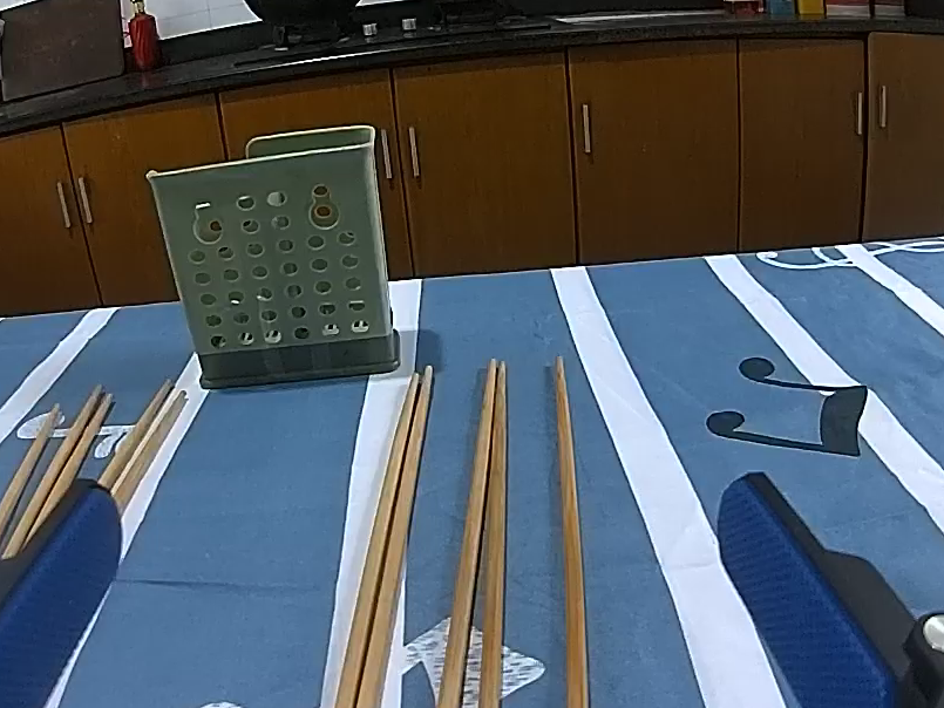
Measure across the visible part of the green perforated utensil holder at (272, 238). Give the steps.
Actual span: about 12.8 cm
Opposite edges: (174, 270), (384, 247)
Span in pixels = sqrt((384 - 174)^2 + (270 - 247)^2) = 211 px
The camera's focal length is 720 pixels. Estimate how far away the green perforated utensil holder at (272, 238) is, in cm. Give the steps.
Depth = focal length * actual span / span in pixels = 720 * 12.8 / 211 = 43.7 cm
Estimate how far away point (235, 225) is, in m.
0.41
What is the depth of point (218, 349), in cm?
44.1
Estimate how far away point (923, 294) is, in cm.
46.0
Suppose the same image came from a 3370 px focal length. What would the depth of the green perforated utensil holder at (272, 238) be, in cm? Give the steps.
Depth = focal length * actual span / span in pixels = 3370 * 12.8 / 211 = 204.4 cm
